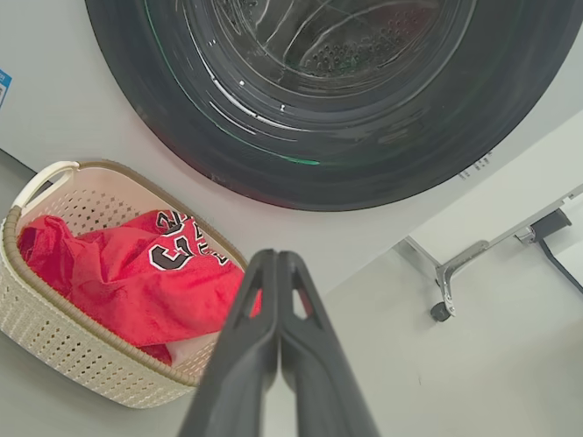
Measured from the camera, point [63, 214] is 20 inches away.
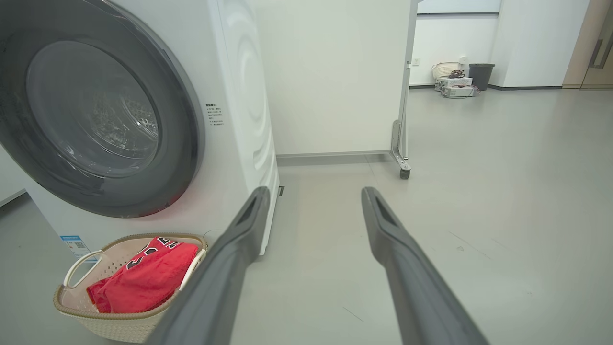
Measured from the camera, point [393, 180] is 39 inches away.
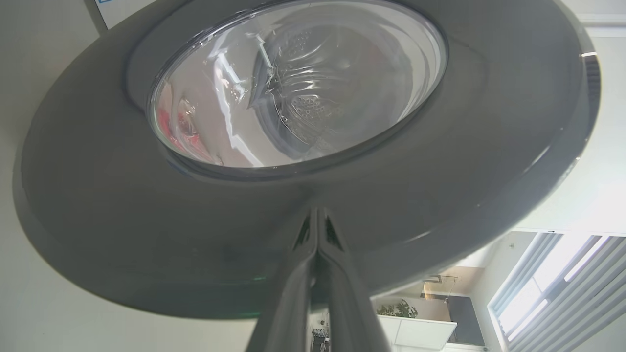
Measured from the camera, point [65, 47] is 16 inches away.
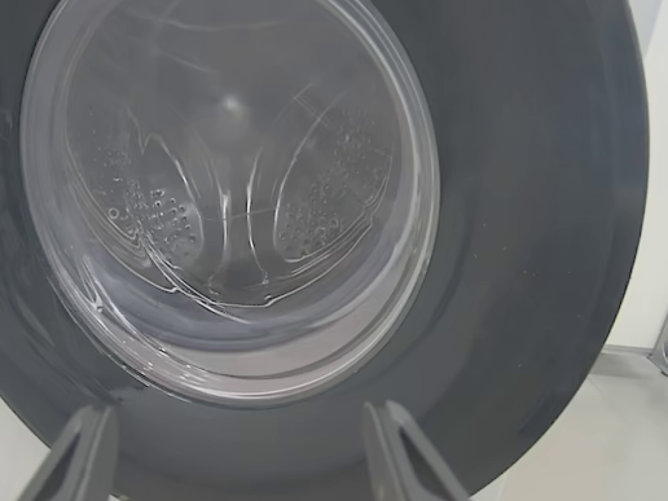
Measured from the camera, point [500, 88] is 13 inches away.
